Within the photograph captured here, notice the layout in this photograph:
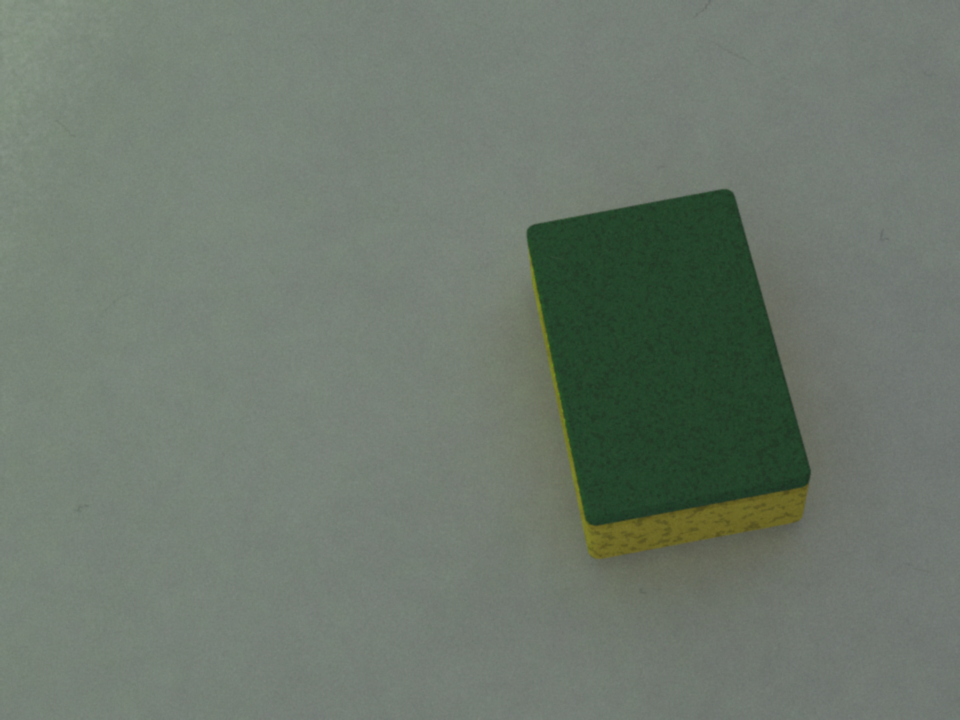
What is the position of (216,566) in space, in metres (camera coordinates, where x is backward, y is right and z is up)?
(-0.544, -0.080, -0.063)

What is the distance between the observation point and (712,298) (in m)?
0.54

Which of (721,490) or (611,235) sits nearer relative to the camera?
(721,490)

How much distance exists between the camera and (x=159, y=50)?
637 mm

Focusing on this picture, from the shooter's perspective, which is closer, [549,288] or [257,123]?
[549,288]

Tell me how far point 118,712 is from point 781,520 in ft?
0.66

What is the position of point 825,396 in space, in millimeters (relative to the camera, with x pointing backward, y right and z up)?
(-553, 106, -11)

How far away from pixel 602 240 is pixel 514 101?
0.09 meters

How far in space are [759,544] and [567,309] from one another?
9.0 cm

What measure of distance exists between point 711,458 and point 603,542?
0.133 feet

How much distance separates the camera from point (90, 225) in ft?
1.99

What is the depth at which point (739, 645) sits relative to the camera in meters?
0.52

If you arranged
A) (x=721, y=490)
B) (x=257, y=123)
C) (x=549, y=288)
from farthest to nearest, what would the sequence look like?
(x=257, y=123)
(x=549, y=288)
(x=721, y=490)

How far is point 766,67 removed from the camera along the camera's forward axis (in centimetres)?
61.1

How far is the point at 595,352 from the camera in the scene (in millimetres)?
530

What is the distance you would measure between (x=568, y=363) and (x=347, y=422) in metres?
0.08

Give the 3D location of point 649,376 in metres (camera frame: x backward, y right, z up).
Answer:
(-0.524, 0.049, -0.005)

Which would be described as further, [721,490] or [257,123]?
[257,123]

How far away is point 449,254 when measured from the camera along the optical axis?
23.15 inches

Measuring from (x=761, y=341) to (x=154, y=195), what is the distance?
21.5 centimetres

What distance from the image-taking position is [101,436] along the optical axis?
22.37 inches

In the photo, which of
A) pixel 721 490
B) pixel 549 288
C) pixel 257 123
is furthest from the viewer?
pixel 257 123

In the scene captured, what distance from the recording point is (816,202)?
585mm
